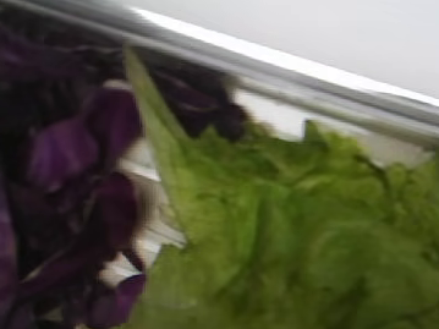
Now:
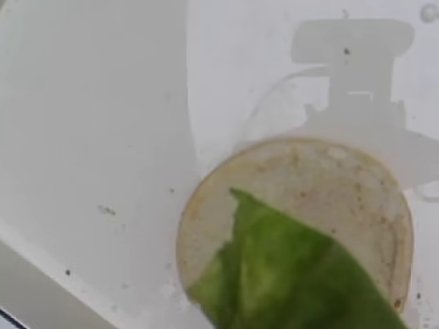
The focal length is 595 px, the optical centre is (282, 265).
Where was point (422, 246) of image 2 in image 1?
out of view
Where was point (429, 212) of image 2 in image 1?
out of view
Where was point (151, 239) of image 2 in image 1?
out of view
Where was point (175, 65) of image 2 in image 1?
out of view
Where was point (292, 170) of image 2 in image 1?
out of view
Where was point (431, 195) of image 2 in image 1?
out of view
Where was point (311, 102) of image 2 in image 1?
out of view
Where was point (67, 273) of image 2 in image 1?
out of view
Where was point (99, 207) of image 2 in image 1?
out of view
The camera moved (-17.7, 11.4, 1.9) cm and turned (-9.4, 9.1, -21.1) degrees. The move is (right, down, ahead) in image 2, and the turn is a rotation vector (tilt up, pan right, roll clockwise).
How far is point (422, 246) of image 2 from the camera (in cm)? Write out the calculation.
Same point in image 1: out of view, so can't triangulate
Estimated depth ≈ 22.7 cm
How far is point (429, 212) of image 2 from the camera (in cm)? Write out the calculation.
Same point in image 1: out of view, so can't triangulate
Estimated depth ≈ 22.2 cm
